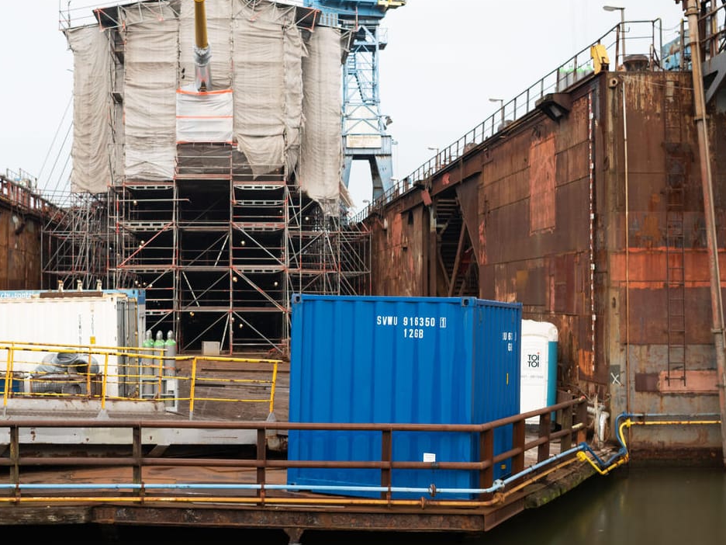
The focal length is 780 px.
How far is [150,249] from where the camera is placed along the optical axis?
122 ft

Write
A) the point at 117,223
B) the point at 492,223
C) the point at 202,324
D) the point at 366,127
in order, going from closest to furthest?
the point at 492,223 < the point at 117,223 < the point at 202,324 < the point at 366,127

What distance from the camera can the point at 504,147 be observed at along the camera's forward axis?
25.2 metres

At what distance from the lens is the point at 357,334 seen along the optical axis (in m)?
10.4

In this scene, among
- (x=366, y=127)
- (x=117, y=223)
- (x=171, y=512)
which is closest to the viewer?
(x=171, y=512)

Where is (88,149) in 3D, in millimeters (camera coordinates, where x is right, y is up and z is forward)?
(-13576, 6115, 37003)

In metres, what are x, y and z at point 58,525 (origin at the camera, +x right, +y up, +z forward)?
(-4.57, -3.81, 11.22)

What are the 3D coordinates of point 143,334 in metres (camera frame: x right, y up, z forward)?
(-5.66, -1.60, 19.52)

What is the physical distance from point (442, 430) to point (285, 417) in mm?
7240

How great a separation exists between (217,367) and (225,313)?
7.26m

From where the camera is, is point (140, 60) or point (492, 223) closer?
point (492, 223)

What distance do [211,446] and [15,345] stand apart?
4.36 meters

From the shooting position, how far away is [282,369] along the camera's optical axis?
1130 inches

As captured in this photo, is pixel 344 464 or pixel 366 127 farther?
pixel 366 127

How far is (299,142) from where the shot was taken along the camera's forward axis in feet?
124

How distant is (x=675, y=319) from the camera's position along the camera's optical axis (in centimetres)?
1826

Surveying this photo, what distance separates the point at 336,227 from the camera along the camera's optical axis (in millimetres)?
42507

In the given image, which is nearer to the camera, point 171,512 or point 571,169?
point 171,512

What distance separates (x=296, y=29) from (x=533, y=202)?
62.9 feet

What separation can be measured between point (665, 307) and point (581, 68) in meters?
6.76

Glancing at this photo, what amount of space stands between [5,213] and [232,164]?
11.5m

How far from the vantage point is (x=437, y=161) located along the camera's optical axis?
3387cm

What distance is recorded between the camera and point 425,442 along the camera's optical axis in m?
10.4
